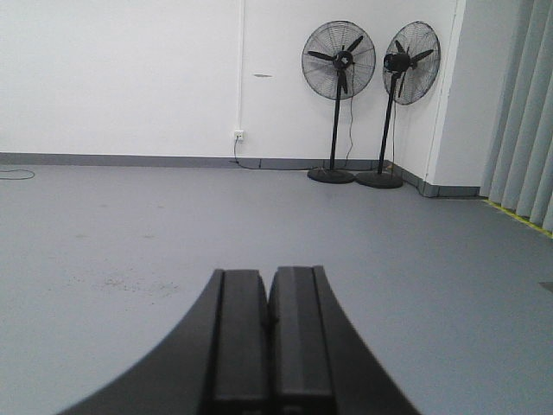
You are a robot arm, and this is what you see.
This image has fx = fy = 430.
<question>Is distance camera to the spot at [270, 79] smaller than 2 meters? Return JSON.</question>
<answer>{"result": false}</answer>
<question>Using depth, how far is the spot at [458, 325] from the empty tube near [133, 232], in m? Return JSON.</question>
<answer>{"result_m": null}</answer>
